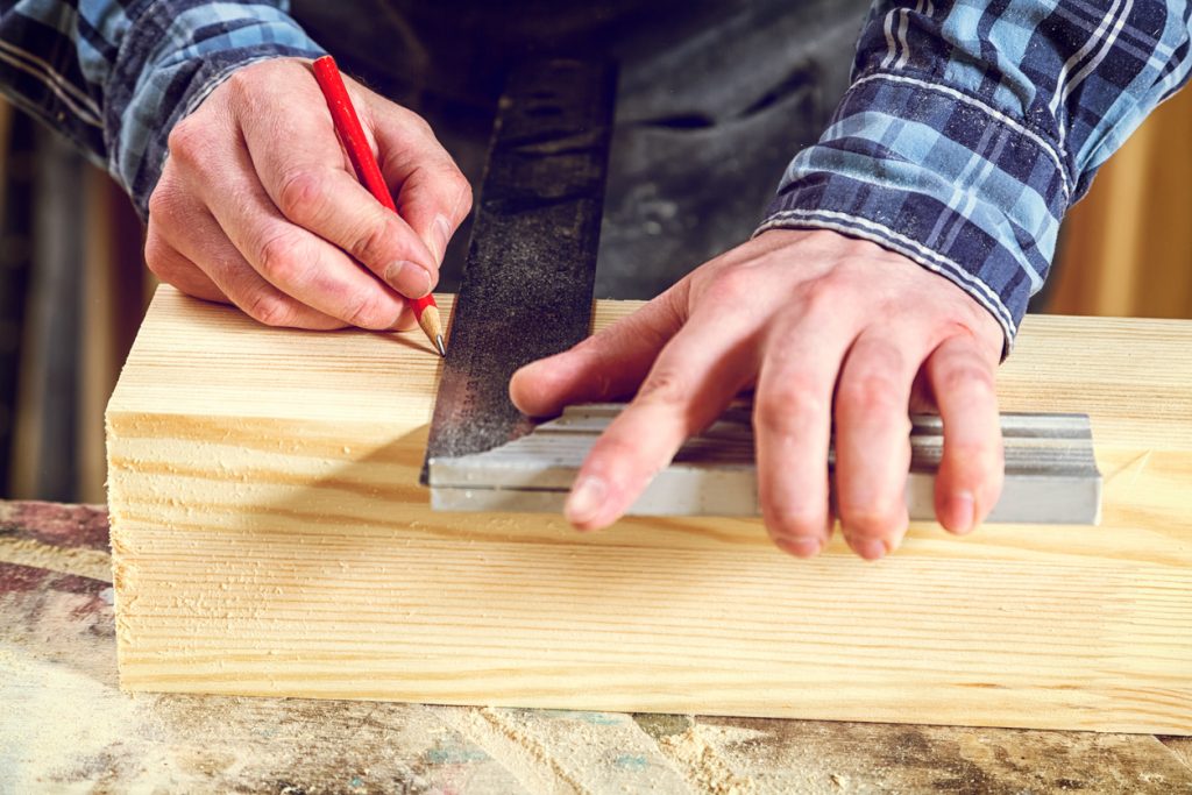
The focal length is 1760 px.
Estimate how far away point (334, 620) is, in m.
0.550
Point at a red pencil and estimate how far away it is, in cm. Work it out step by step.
Location: (368, 175)
Opposite edges: (320, 57), (445, 355)
Apparent size = sqrt((445 - 320)^2 + (355 - 57)^2) = 323 px
True size: about 10.5 cm
Distance = focal length * true size / apparent size = 1760 * 10.5 / 323 = 57.2 cm
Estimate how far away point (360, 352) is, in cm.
55.7
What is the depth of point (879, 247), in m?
0.533
